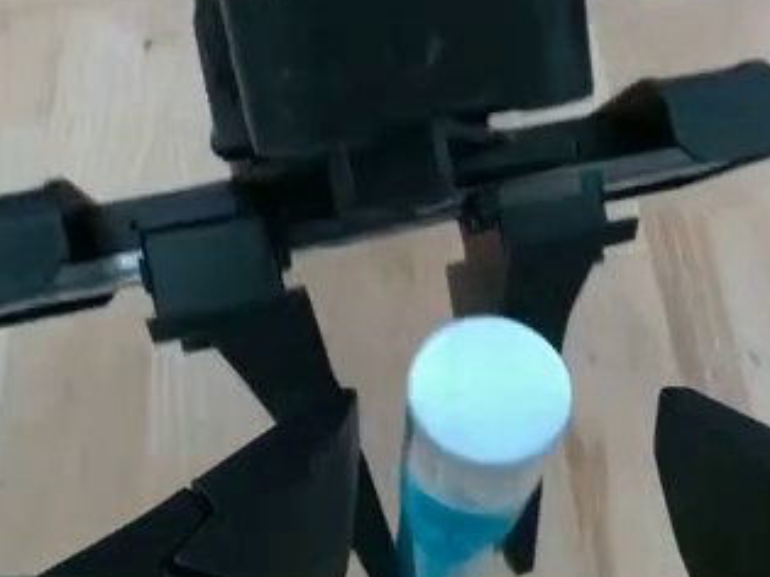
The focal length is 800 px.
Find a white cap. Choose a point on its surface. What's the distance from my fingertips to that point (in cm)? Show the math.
Where the fingertips would meet: pixel (505, 415), depth ≈ 11.0 cm
White cap: pixel (492, 385), depth ≈ 10.6 cm
Forward = object depth − fingertip depth = 10.6 − 11.0 = -0.4 cm
Right of the fingertips ≈ -0.2 cm
Down from the fingertips ≈ -0.5 cm
Total distance = √(forward² + right² + down²) = √((-0.4)² + (-0.2)² + (-0.5)²) = 0.7 cm
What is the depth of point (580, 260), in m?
0.16
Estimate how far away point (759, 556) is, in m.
0.08
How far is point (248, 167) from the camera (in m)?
0.16
